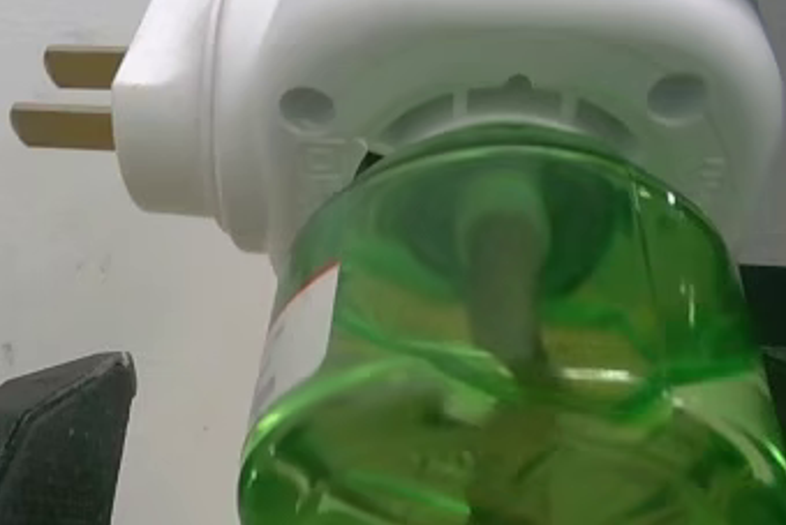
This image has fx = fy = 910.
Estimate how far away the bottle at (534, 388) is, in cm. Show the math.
Real span ≈ 4.6 cm
Endpoints: (260, 388), (766, 388)
Span in pixels = 766 - 260 = 506 px
Depth = focal length × real span / span in pixels = 910 × 4.6 / 506 = 8.3 cm
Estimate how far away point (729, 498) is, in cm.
8.1
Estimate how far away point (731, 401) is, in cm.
7.9
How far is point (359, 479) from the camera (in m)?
0.080
